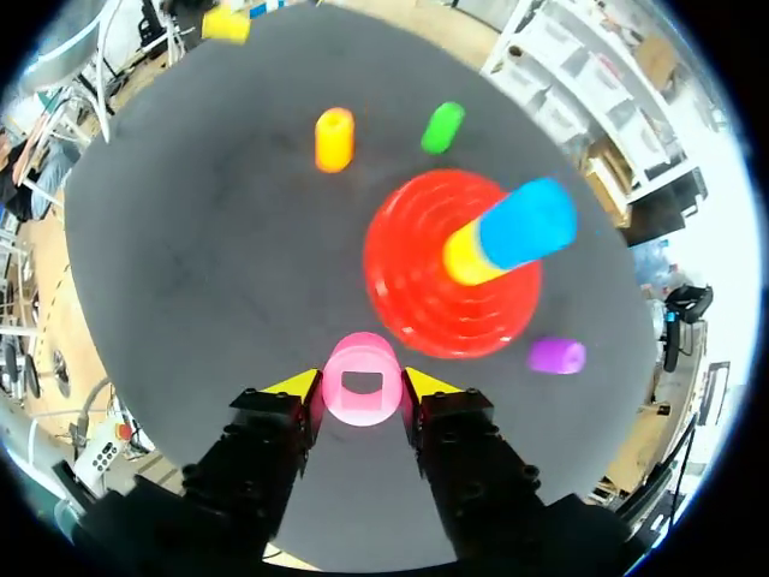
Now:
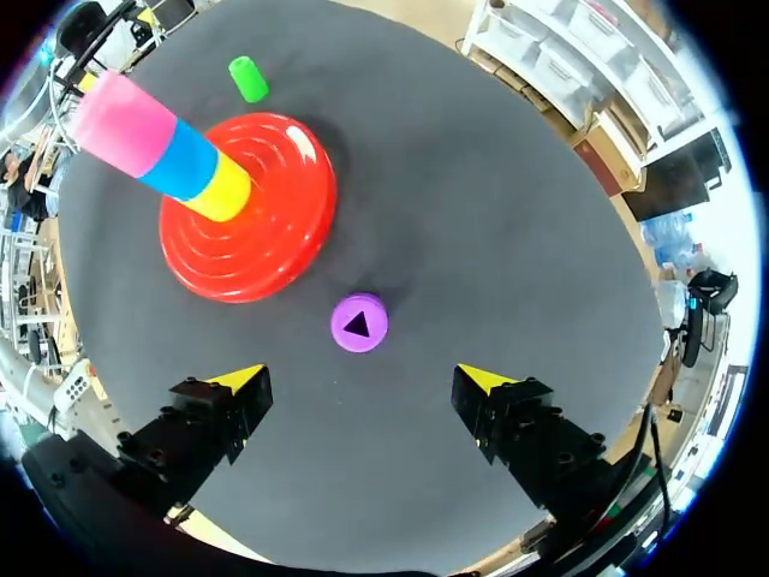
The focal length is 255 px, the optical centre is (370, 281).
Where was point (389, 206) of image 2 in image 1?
[551, 277]
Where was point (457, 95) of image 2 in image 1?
[565, 188]
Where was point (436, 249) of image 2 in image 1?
[571, 306]
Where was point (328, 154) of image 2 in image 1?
hidden
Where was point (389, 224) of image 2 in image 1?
[552, 290]
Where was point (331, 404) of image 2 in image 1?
[522, 421]
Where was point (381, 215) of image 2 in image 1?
[549, 284]
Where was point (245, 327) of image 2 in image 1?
[470, 379]
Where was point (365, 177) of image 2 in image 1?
hidden
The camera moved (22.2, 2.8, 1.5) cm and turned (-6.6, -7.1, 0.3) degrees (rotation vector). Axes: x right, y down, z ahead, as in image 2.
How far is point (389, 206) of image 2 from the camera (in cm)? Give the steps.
Match in image 1: (551, 277)
Lens distortion: too large to triangulate
Depth ≈ 19.4 cm
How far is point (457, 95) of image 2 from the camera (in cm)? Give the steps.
Match in image 1: (565, 188)
Lens distortion: too large to triangulate
Depth ≈ 19.9 cm
